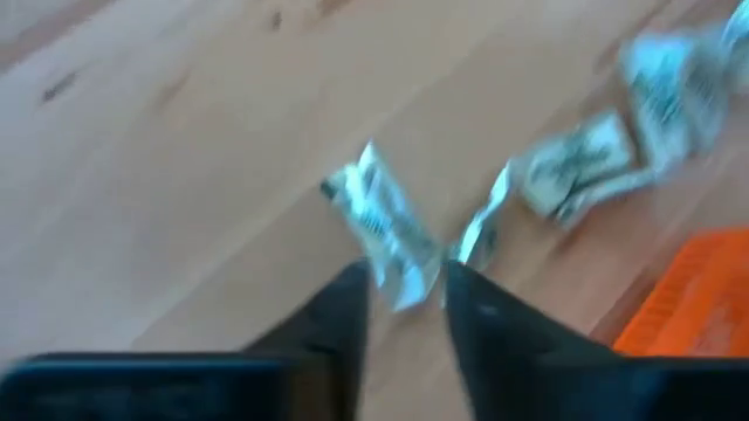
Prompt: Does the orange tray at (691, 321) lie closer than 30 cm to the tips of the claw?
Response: yes

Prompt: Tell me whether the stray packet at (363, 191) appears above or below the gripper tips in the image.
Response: above

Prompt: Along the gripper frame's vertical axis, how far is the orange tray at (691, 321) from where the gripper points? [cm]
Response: 4 cm down

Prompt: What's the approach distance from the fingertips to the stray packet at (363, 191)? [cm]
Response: ~4 cm

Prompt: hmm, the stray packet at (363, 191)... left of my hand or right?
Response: left

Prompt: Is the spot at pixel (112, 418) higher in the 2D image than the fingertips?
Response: no

